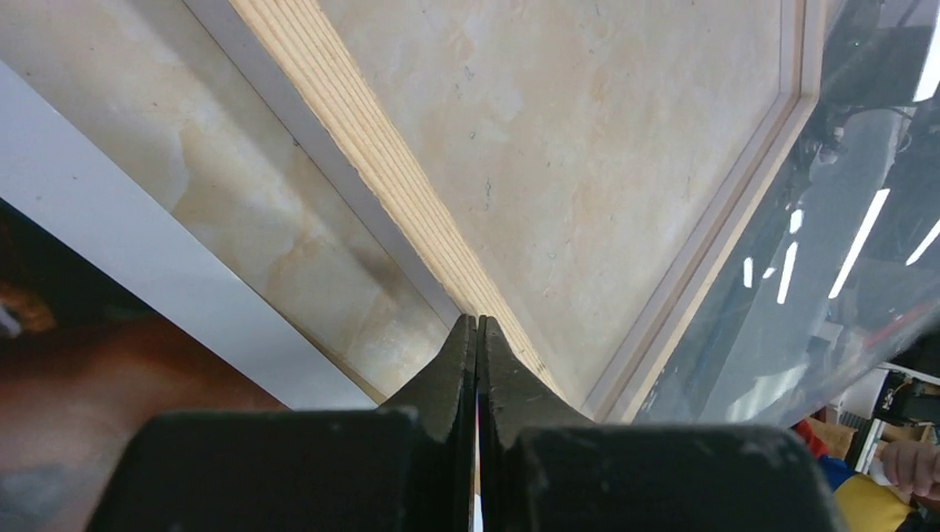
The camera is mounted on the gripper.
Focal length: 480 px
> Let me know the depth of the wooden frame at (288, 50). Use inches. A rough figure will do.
roughly 4 inches
